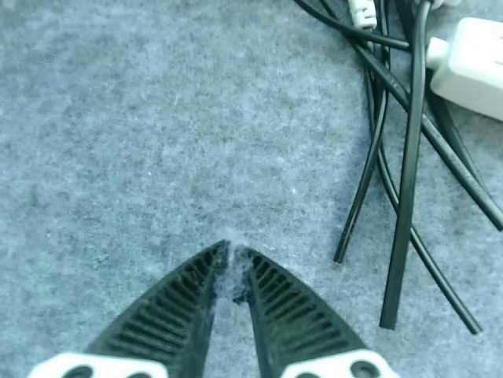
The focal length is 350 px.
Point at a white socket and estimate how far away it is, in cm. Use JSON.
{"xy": [471, 68], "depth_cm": 13.5}
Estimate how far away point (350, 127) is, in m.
0.154
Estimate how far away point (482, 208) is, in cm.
12.9
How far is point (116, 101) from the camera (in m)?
0.156
